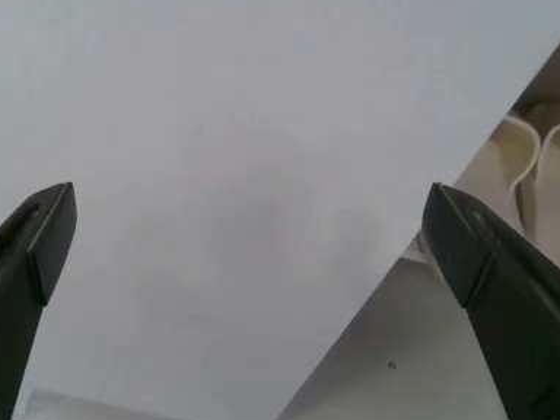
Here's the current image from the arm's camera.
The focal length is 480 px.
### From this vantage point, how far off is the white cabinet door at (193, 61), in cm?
It's about 19.7cm away.

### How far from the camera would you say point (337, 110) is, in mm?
Maybe 212mm.

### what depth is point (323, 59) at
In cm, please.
It's 19.5cm away.

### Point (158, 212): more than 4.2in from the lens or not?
yes

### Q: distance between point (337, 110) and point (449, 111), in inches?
About 1.8in, straight-line.

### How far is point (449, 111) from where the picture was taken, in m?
The depth is 0.212m.

